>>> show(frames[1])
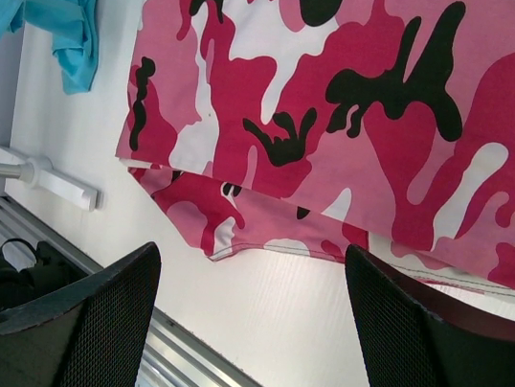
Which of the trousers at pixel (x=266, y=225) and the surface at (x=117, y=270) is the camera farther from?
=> The trousers at pixel (x=266, y=225).
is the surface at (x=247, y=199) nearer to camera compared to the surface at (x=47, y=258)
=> Yes.
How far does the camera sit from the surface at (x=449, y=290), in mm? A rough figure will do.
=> 291 mm.
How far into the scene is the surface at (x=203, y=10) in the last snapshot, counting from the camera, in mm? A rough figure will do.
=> 411 mm.
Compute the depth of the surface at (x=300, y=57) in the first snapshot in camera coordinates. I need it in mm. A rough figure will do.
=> 333 mm.
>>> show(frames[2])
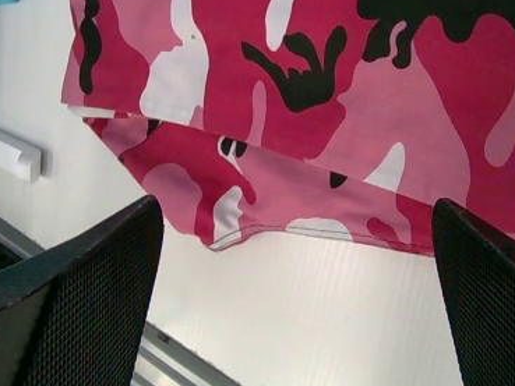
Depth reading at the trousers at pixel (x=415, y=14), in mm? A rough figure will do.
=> 276 mm.
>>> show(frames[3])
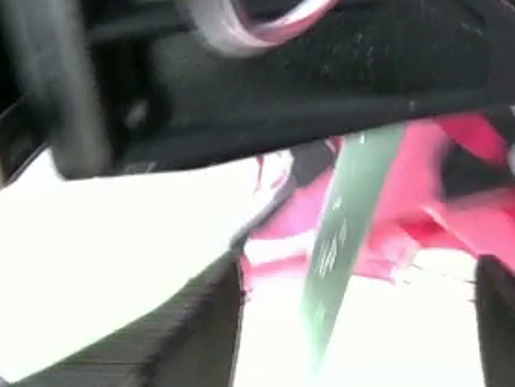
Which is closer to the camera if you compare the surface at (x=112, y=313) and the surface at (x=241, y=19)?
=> The surface at (x=241, y=19).
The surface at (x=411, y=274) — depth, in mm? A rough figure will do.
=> 250 mm.
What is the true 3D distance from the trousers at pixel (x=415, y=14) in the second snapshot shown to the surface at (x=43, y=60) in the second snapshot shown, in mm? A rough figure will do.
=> 409 mm.
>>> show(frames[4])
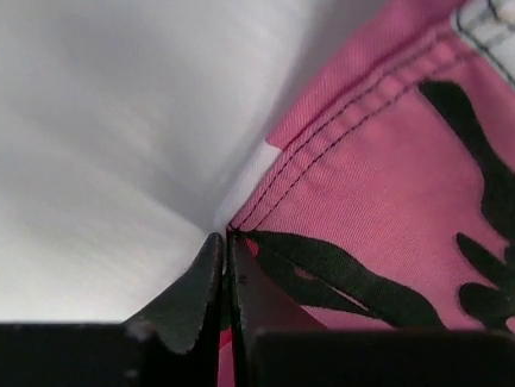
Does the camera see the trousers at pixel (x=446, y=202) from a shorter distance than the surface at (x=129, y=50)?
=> No.
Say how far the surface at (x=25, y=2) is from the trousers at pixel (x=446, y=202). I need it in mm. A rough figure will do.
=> 126 mm.
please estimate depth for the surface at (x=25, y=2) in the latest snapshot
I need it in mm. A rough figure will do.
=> 110 mm.
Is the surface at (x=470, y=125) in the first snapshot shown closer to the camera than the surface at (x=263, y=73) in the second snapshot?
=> Yes.
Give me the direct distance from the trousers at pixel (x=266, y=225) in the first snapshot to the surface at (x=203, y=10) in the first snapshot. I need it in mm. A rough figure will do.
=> 244 mm.
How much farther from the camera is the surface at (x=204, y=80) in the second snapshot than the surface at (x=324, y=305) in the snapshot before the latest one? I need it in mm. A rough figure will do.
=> 238 mm.
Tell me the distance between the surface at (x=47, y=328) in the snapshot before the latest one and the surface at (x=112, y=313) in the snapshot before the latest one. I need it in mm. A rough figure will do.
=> 54 mm.
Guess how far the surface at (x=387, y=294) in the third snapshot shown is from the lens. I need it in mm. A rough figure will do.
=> 263 mm.
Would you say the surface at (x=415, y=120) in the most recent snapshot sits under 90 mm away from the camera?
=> No.
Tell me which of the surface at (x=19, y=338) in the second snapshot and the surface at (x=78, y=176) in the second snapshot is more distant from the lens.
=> The surface at (x=78, y=176) in the second snapshot.
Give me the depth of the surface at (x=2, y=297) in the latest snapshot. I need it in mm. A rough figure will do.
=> 167 mm.
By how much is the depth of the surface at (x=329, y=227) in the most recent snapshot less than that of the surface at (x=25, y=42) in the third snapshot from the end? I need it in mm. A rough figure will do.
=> 427 mm.
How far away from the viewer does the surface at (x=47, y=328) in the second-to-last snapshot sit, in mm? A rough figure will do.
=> 402 mm.
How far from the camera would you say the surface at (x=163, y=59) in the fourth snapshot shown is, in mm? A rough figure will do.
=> 120 mm.
